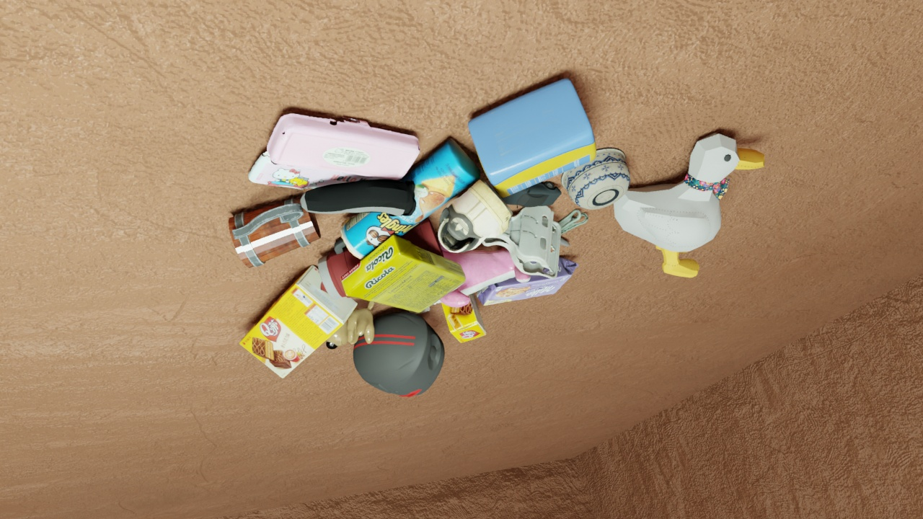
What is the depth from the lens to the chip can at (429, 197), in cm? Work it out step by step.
Edge pixels: (349, 251), (467, 154)
Real size parallel to the image plane ~ 23.0 cm
Size in the image = sqrt((467 - 349)**2 + (251 - 154)**2) = 153 px
Focal length ~ 660 px
Depth = focal length * real size / size in the image = 660 * 23.0 / 153 = 99.2 cm
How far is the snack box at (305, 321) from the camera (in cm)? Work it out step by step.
Edge pixels: (317, 268), (244, 348)
Real size parallel to the image plane ~ 19.8 cm
Size in the image = sqrt((317 - 244)**2 + (348 - 268)**2) = 108 px
Depth = focal length * real size / size in the image = 660 * 19.8 / 108 = 121.0 cm
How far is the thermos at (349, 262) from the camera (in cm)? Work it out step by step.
Edge pixels: (318, 268), (431, 222)
Real size parallel to the image plane ~ 20.4 cm
Size in the image = sqrt((431 - 318)**2 + (268 - 222)**2) = 122 px
Depth = focal length * real size / size in the image = 660 * 20.4 / 122 = 110.4 cm
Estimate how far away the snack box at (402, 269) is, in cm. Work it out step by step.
Edge pixels: (359, 261), (461, 285)
Real size parallel to the image plane ~ 16.8 cm
Size in the image = sqrt((461 - 359)**2 + (285 - 261)**2) = 105 px
Depth = focal length * real size / size in the image = 660 * 16.8 / 105 = 105.6 cm
